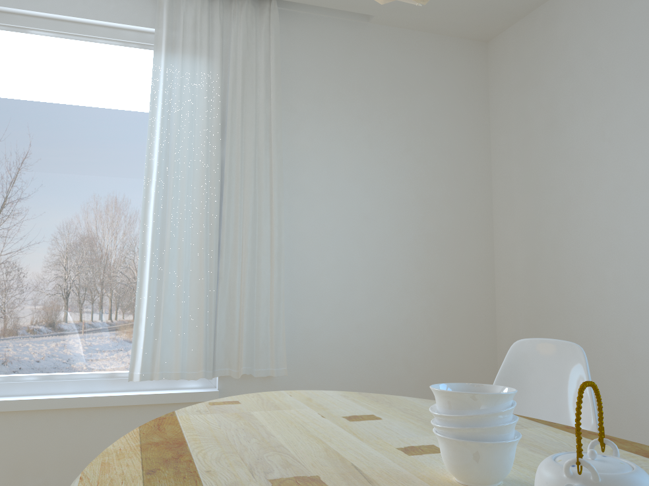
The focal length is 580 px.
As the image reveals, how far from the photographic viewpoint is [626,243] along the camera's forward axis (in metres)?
2.69

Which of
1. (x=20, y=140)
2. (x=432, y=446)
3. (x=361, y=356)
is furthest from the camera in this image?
(x=361, y=356)

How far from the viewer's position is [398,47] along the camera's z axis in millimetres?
3581

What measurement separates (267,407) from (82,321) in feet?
5.54

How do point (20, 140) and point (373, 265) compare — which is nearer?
point (20, 140)

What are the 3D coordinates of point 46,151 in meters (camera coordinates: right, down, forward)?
(-1.43, -0.47, 2.99)

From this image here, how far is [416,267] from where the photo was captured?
350cm

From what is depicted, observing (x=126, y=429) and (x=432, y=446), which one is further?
(x=126, y=429)

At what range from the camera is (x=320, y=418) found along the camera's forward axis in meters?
1.54

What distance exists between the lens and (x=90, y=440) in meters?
2.88

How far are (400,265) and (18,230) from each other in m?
2.06

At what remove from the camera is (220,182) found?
3088mm

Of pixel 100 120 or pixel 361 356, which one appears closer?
pixel 100 120

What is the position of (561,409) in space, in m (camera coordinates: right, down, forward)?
(0.77, 0.54, 1.91)

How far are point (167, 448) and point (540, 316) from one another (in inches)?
99.6

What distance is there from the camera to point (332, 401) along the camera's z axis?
1779 millimetres

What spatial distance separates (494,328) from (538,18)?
1.87 meters

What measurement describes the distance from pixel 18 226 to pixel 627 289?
295cm

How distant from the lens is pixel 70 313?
2972 millimetres

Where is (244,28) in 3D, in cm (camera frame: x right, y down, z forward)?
(-45, -120, 320)

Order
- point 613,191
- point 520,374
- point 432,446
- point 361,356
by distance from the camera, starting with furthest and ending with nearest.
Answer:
point 361,356, point 613,191, point 520,374, point 432,446

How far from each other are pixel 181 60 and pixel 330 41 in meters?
0.91

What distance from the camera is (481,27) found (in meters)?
3.57
